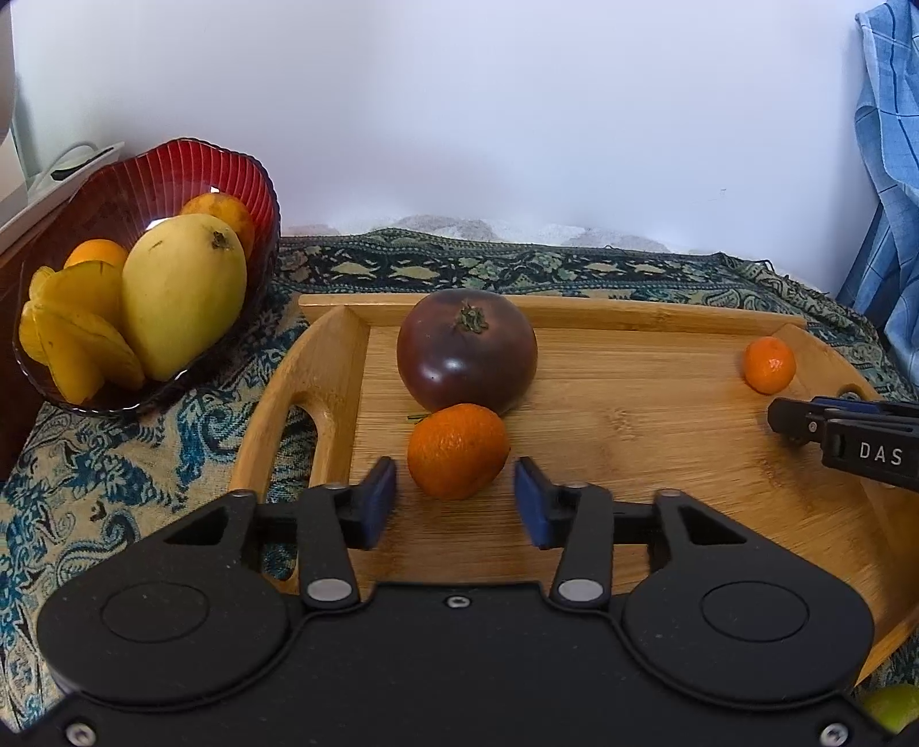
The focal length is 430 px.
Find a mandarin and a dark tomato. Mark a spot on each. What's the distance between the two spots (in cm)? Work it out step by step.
Mandarin: at (458, 449), depth: about 14.9 cm
Dark tomato: at (467, 352), depth: about 17.9 cm
Difference across the image: about 3.5 cm
Depth difference = 17.9 - 14.9 = 3.0 cm
Total distance = sqrt(difference across the image^2 + depth difference^2) = sqrt(3.5^2 + 3.0^2) = 4.6 cm
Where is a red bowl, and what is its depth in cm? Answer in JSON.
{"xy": [229, 173], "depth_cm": 25.8}
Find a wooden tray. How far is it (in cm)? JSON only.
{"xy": [660, 425], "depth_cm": 20.5}
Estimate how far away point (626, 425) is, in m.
0.204
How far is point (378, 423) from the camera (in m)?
0.199
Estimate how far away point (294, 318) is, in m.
0.270
